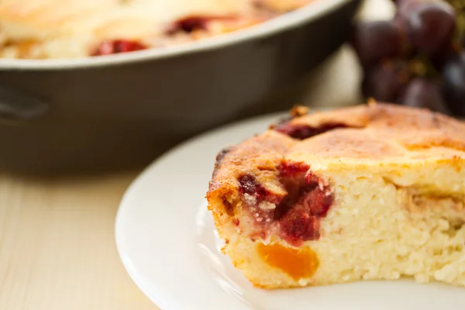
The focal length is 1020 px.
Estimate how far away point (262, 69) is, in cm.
40.9
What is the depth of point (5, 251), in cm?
37.6
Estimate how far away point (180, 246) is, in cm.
35.3
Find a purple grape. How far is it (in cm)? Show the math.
Location: (377, 42)
Edge pixels: (353, 47), (401, 35)
Span in pixels = sqrt((401 - 353)^2 + (47 - 35)^2) = 49 px
Real span: about 2.1 cm
Depth = focal length * real span / span in pixels = 1020 * 2.1 / 49 = 43.7 cm
